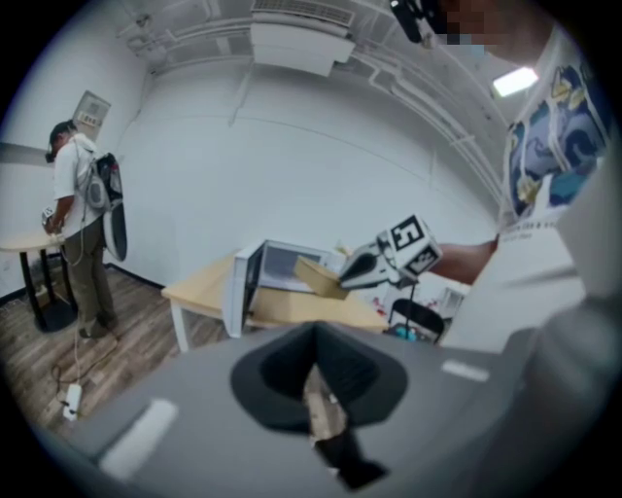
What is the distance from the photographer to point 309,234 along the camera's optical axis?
57.23 inches

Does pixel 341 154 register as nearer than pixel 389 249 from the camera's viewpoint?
No

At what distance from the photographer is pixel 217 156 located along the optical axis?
1180 mm

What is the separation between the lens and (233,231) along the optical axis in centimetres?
132.4

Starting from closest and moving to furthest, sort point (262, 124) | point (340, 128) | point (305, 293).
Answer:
point (305, 293), point (262, 124), point (340, 128)

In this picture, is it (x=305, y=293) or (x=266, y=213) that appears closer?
(x=305, y=293)

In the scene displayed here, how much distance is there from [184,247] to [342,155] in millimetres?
1942

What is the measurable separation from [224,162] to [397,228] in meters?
1.62

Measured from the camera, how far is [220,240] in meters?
1.31

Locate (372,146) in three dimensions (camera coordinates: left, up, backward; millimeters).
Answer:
(-707, 1198, -1446)

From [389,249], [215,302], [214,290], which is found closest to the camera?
[389,249]

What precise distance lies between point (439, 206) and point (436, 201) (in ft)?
0.33

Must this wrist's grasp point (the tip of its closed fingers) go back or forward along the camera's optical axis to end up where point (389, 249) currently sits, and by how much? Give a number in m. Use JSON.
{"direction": "forward", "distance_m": 0.128}

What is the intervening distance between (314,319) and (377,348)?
0.54 m

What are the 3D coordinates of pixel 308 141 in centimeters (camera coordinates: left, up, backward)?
(3.9, 110.8, -132.2)

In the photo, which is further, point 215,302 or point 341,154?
point 341,154

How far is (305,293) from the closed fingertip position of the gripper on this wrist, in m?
0.69

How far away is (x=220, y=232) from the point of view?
130.1 cm

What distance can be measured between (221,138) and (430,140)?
2842 millimetres

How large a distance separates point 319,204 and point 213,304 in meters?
1.24

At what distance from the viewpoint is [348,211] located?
148.7 cm

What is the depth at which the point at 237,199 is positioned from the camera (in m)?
1.29

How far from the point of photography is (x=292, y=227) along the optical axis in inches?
55.68

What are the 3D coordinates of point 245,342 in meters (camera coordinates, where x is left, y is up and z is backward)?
(0.037, -0.052, -0.068)

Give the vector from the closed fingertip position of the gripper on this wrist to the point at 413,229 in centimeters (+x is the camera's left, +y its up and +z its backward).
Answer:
(-14.7, 8.3, -8.9)

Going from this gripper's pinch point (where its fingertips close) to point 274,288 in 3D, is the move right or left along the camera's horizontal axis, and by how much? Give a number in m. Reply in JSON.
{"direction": "left", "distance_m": 0.203}

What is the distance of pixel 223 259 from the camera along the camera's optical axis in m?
0.95
